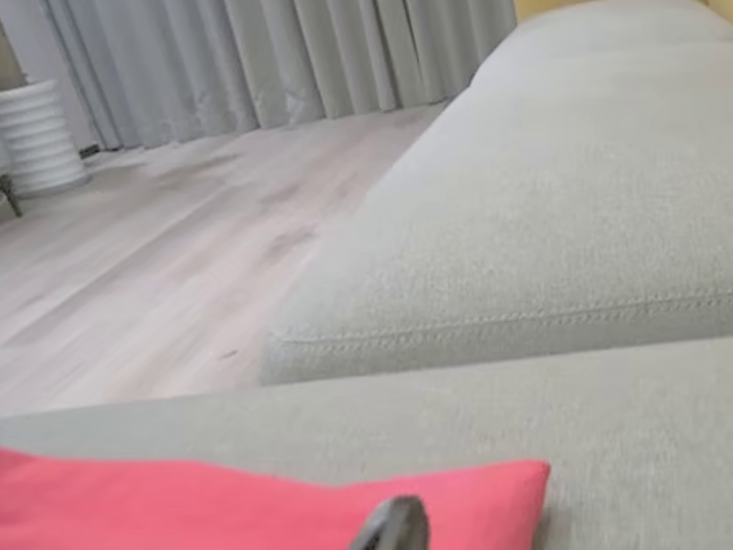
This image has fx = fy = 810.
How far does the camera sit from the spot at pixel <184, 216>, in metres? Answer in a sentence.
The camera is separated from the spot at pixel <184, 216> by 2.63 meters.
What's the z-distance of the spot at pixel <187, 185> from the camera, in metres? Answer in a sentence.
The camera sees the spot at pixel <187, 185> at a depth of 3.05 meters.
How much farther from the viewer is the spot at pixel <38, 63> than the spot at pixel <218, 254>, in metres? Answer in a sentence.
The camera's distance to the spot at pixel <38, 63> is greater than its distance to the spot at pixel <218, 254> by 1.70 meters.
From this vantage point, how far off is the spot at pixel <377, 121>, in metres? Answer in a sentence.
Along the camera's viewing axis, the spot at pixel <377, 121> is 3.57 meters out.
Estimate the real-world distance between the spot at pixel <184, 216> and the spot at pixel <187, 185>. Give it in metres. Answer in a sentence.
distance from the spot at pixel <184, 216> to the spot at pixel <187, 185> is roughly 0.45 meters
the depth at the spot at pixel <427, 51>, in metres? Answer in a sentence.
The spot at pixel <427, 51> appears at a camera distance of 3.66 meters.
